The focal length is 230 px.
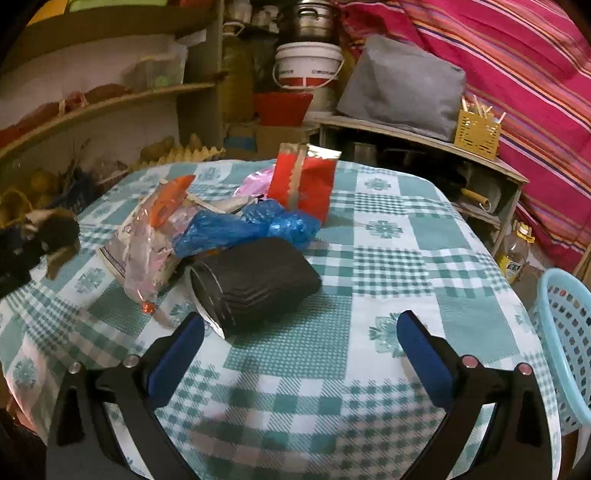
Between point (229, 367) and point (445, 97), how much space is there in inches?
34.69

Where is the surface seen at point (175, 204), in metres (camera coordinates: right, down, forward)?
(-0.096, -0.029, 0.169)

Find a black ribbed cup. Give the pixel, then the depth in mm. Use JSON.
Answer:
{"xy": [256, 287], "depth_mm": 139}

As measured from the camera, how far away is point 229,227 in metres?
0.184

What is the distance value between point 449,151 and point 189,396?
791 millimetres

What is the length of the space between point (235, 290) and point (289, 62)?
1016 millimetres

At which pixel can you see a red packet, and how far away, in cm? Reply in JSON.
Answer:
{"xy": [303, 184], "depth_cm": 24.1}

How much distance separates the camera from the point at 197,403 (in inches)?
4.37

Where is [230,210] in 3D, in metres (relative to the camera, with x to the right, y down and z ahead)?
(-0.070, -0.032, 0.246)

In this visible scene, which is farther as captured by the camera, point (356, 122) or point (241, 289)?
point (356, 122)

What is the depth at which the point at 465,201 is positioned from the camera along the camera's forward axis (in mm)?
664

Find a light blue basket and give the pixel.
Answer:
[571, 336]

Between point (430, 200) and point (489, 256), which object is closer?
point (489, 256)

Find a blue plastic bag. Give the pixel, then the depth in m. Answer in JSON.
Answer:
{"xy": [245, 226], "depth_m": 0.195}

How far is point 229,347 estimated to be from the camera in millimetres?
149

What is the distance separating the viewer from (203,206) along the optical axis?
9.22 inches

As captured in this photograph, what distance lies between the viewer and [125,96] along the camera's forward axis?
40.0cm

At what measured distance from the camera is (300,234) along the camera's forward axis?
8.25 inches

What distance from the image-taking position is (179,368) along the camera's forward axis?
0.077 m

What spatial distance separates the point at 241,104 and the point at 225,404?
1033 millimetres

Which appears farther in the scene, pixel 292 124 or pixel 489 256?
pixel 292 124
